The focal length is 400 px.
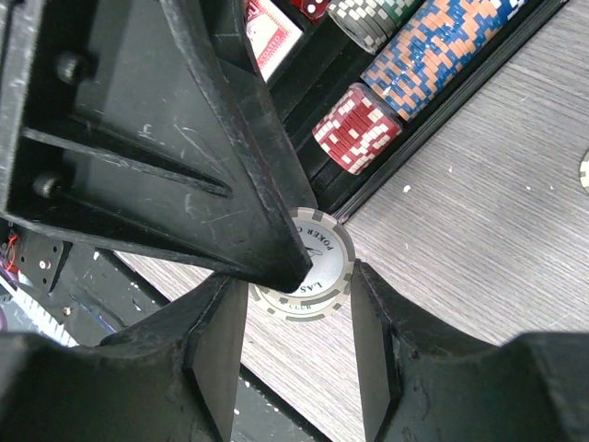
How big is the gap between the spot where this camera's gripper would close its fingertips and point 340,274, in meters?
0.018

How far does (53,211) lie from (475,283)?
0.749ft

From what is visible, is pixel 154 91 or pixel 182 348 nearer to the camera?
pixel 182 348

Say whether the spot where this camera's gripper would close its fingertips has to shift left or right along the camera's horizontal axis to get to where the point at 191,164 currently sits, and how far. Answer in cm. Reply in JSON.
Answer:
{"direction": "left", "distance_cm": 2.9}

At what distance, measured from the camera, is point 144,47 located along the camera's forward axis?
9.6 centimetres

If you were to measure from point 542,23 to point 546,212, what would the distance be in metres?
0.103

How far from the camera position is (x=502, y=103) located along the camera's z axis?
0.228 m

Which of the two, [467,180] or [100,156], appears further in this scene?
[467,180]

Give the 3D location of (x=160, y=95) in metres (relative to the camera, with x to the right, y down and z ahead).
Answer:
(-0.033, -0.031, 0.100)

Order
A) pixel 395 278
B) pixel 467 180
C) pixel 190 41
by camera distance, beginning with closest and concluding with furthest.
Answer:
pixel 190 41 < pixel 467 180 < pixel 395 278

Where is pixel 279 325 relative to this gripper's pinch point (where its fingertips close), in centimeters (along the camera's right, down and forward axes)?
(-1.3, 6.4, 16.0)

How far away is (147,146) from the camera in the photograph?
0.345 ft

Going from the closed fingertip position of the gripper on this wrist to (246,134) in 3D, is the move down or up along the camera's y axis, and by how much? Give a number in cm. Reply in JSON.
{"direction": "up", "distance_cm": 4.0}

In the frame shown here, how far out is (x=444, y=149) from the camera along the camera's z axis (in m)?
0.245

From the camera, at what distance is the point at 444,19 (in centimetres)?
19.5

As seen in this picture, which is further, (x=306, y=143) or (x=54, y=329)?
(x=54, y=329)

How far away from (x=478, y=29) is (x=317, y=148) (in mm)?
111

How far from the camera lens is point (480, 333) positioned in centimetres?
24.6

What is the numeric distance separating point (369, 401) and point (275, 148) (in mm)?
93

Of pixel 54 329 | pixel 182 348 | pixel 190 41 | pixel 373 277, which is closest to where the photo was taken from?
pixel 182 348

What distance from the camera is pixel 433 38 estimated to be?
198mm

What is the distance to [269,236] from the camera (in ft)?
0.378

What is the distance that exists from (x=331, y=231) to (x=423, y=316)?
0.175 ft

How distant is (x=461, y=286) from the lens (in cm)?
24.8

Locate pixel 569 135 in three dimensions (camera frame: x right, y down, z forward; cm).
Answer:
(15.3, -4.7, 21.5)

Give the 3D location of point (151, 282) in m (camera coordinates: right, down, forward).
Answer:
(-0.130, 0.056, 0.366)

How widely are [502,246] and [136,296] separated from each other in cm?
31.1
